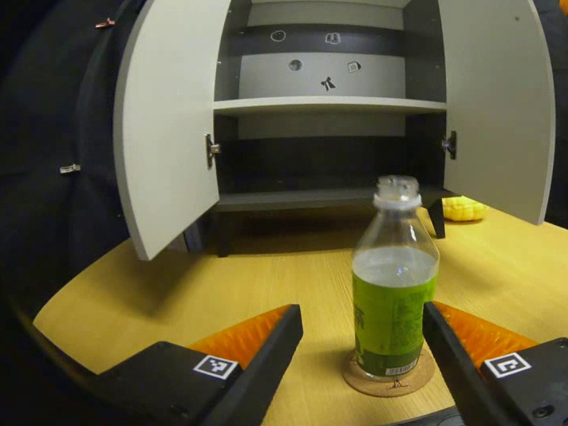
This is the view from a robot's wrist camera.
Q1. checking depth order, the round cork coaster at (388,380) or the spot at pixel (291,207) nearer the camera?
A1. The round cork coaster at (388,380).

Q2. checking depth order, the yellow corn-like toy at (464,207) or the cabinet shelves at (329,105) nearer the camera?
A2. The cabinet shelves.

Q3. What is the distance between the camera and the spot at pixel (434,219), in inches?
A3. Roughly 19.6 inches.

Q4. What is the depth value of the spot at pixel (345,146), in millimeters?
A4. Roughly 673 millimeters.

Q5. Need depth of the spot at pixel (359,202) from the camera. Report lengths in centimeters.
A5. Roughly 47.1 centimeters.

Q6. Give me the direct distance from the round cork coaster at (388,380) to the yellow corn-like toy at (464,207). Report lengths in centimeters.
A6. Roughly 53.5 centimeters.

